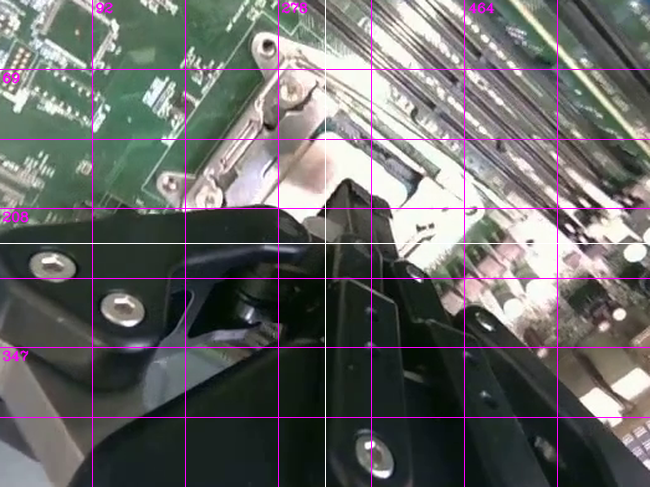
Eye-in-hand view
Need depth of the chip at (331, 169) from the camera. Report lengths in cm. It's 16.6cm away.
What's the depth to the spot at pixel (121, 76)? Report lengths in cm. Around 15.0cm.
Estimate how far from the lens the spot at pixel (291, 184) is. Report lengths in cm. 16.8cm.
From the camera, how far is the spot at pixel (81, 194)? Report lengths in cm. Its depth is about 16.9cm.
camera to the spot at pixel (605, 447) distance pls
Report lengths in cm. Roughly 9.1cm.
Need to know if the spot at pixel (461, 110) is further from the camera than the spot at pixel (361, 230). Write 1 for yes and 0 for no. 1
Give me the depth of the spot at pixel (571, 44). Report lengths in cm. 15.9cm, roughly.
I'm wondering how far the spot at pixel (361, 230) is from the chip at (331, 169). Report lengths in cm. It comes to 3.5cm.
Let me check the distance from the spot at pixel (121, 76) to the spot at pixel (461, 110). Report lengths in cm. About 11.0cm apart.
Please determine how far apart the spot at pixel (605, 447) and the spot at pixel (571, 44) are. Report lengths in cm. approx 12.6cm
